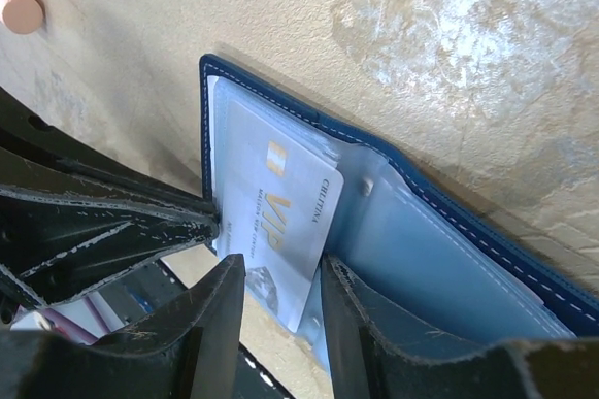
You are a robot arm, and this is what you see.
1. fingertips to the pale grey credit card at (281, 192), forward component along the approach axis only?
17 millimetres
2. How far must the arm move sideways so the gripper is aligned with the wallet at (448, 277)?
47 millimetres right
